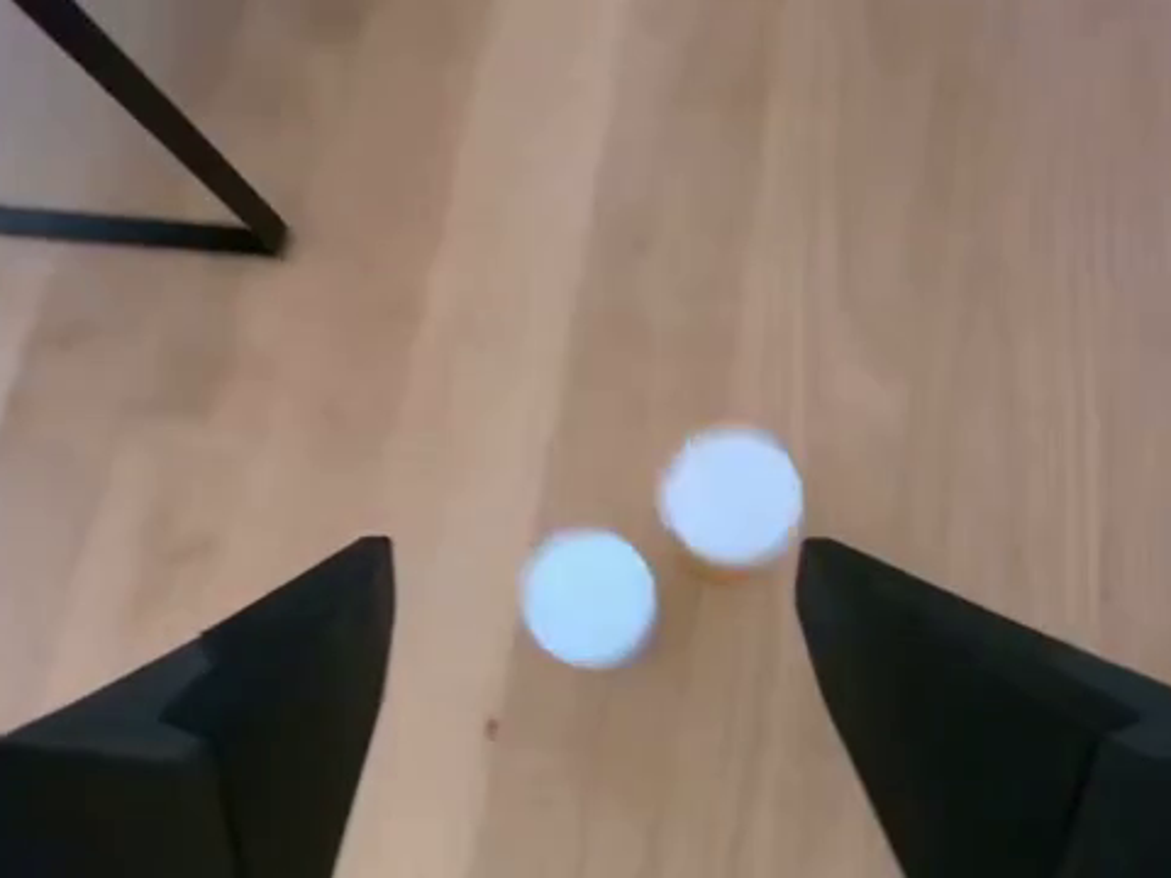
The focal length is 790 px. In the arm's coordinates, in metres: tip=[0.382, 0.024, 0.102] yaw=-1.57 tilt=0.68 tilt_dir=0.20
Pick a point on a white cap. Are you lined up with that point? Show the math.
White cap: at (589, 571)
Spot straight below the gripper: (611, 616)
Error right in the image ≈ -0.004 m
Error up in the image ≈ 0.008 m
Image right, in the arm's axes = (cos(yaw), sin(yaw)) = (cos(-1.57), sin(-1.57)) = (0.001, -1.000)
Image up, in the arm's axes = (-sin(yaw), cos(yaw)) = (1.000, 0.001)
Move = error right × image right + error up × image up = -0.004 × (0.001, -1.000) + 0.008 × (1.000, 0.001) = (0.008, 0.004) m
Goal = tip + move = (0.382, 0.024) + (0.008, 0.004) = (0.390, 0.028) m
Distance to move = √(0.008² + 0.004²) = 0.009 m
Lined up (within 0.02 m)? 0.009 < 0.02, so yes
